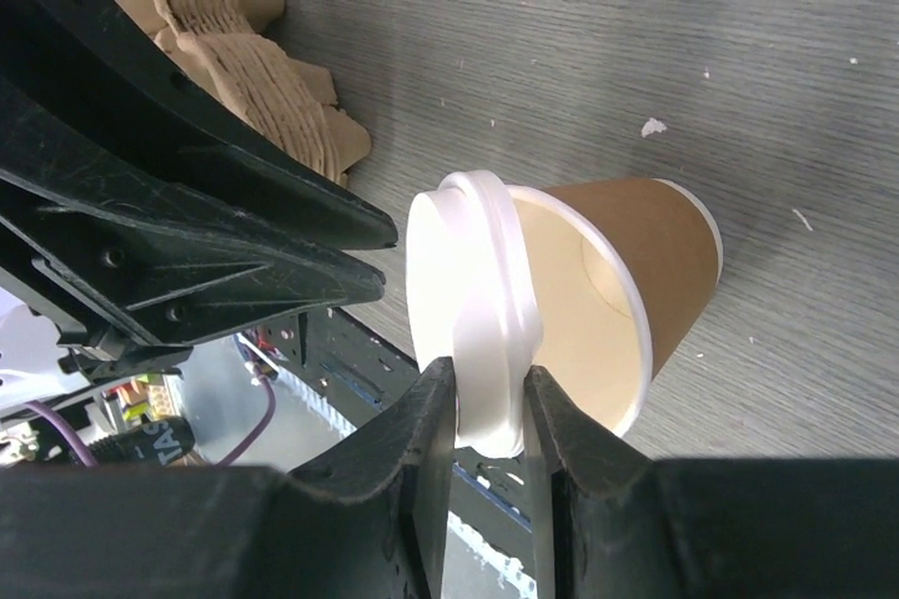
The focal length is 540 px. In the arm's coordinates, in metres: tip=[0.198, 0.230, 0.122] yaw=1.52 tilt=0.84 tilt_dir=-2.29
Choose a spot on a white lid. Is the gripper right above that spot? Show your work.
White lid: pixel (472, 298)
Spot straight below the gripper: (666, 272)
Offset right in the image ≈ 0.007 m (as if seen from straight overhead; perspective puts the point's pixel left of the landing spot)
Offset up in the image ≈ 0.027 m (as if seen from straight overhead; perspective puts the point's pixel below the landing spot)
Image right, in the arm's axes = (cos(yaw), sin(yaw)) = (cos(1.52), sin(1.52)) = (0.051, 0.999)
Image up, in the arm's axes = (-sin(yaw), cos(yaw)) = (-0.999, 0.051)
Move = offset right × image right + offset up × image up = 0.007 × (0.051, 0.999) + 0.027 × (-0.999, 0.051) = (-0.027, 0.008) m
Goal = tip + move = (0.198, 0.230) + (-0.027, 0.008) = (0.171, 0.238) m
Distance to move = √((-0.027)² + 0.008²) = 0.028 m
Lined up (within 0.02 m)? 0.028 ≥ 0.02, so no
